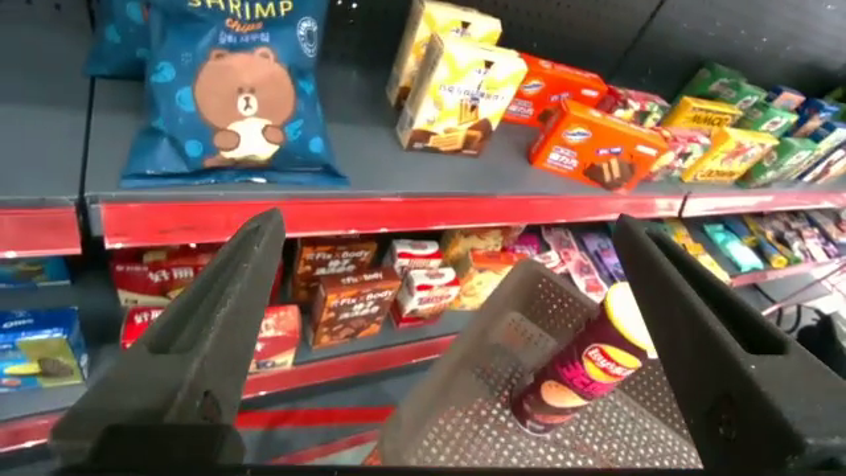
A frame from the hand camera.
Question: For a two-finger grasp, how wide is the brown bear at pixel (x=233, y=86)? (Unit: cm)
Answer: around 8 centimeters

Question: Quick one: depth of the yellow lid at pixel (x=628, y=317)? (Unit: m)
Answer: around 0.36 meters

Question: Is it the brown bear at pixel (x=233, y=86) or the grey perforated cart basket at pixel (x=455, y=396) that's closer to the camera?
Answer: the brown bear

